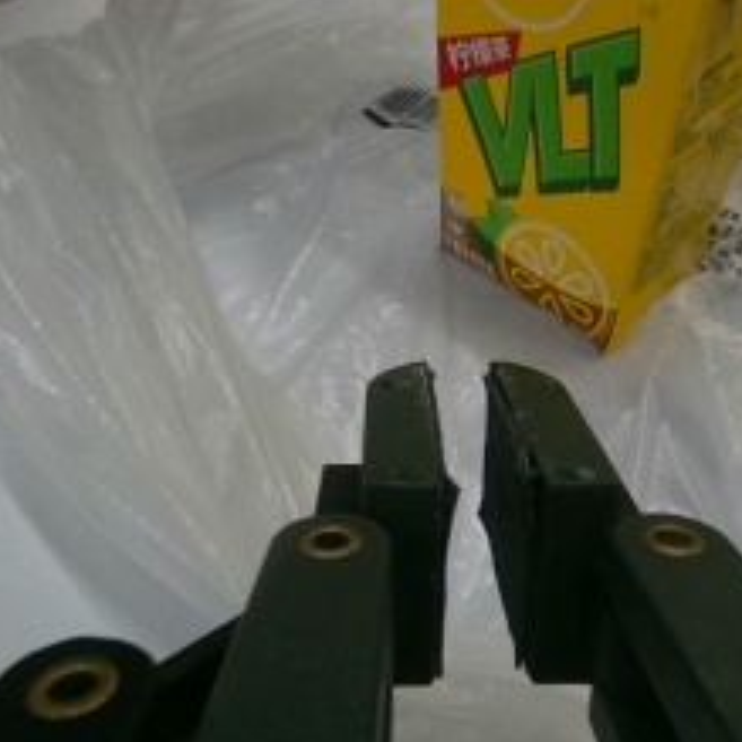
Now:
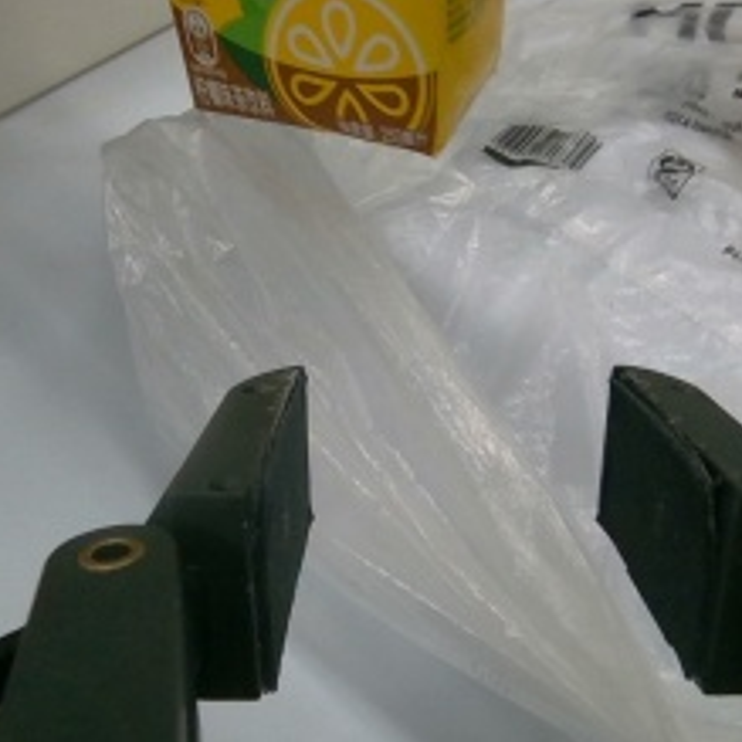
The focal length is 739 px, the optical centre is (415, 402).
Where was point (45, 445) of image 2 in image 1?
out of view
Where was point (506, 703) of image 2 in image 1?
hidden
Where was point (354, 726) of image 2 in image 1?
hidden
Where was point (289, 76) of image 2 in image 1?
moved
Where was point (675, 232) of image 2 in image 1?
hidden
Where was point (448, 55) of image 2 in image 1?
moved
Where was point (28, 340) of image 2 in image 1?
out of view
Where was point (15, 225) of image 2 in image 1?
out of view
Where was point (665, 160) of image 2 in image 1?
hidden
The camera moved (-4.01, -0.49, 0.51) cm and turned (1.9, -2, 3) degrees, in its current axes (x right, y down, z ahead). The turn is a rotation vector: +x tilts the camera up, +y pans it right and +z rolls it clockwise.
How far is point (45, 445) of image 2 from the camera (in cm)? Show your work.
Match in image 1: out of view, so can't triangulate
Depth by eye ≈ 20.8 cm
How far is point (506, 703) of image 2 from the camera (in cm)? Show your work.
Match in image 1: hidden, so can't triangulate
Depth by eye ≈ 15.1 cm
